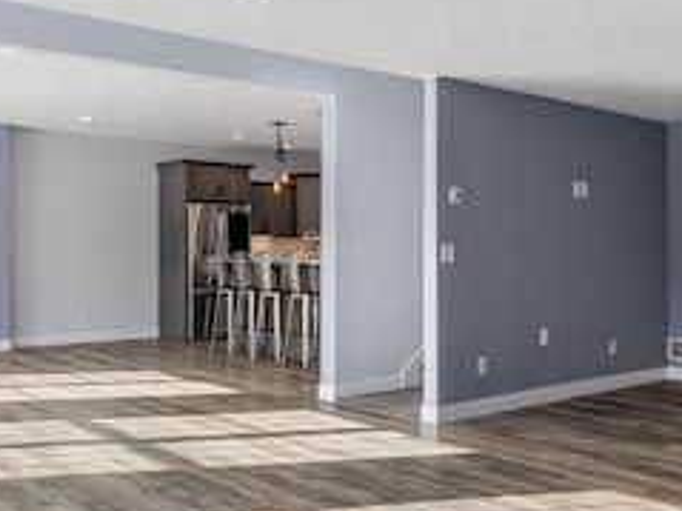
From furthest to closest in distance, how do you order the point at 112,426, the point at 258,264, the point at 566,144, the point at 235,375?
the point at 258,264 > the point at 235,375 > the point at 566,144 > the point at 112,426

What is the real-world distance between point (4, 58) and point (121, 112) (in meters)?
2.61

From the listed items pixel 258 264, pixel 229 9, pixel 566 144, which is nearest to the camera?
pixel 229 9

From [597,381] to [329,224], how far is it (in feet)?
8.58

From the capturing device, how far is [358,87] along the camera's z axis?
247 inches

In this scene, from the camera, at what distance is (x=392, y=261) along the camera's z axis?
22.1 feet

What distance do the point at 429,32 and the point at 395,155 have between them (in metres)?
2.01

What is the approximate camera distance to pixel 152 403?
6490 millimetres

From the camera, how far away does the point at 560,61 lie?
5.25 m

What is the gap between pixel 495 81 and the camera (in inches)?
233

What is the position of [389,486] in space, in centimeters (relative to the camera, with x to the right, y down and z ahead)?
(25, 115, 424)

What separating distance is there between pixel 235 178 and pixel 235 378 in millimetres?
4021

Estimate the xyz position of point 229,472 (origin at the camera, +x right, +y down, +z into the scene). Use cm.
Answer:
(-57, 114, 453)

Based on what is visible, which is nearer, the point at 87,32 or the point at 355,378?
the point at 87,32

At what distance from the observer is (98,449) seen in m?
5.05

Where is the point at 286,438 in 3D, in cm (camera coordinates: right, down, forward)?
(-32, 113, 531)

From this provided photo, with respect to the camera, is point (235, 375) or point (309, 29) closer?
point (309, 29)

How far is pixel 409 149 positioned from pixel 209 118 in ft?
9.75

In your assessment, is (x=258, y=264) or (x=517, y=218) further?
(x=258, y=264)

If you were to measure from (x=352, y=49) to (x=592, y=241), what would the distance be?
285cm

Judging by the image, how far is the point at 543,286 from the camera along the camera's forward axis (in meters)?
6.49

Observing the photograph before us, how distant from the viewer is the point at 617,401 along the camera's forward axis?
656 centimetres

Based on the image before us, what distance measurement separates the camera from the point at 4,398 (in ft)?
22.2
